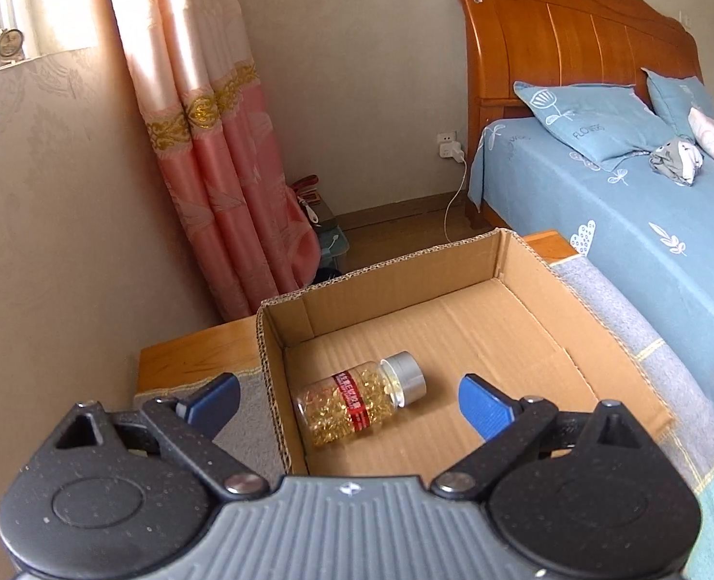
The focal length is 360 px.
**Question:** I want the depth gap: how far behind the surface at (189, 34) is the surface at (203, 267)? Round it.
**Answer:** 27 centimeters

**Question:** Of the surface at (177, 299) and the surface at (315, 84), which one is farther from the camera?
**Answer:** the surface at (315, 84)

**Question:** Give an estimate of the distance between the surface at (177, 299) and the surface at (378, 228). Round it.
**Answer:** 100 centimeters

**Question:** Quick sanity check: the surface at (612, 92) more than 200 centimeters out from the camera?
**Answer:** no

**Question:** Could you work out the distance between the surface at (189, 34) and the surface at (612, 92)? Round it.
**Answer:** 145 centimeters

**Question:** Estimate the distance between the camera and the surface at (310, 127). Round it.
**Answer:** 116 centimeters

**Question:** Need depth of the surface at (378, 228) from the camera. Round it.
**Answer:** 143 centimeters

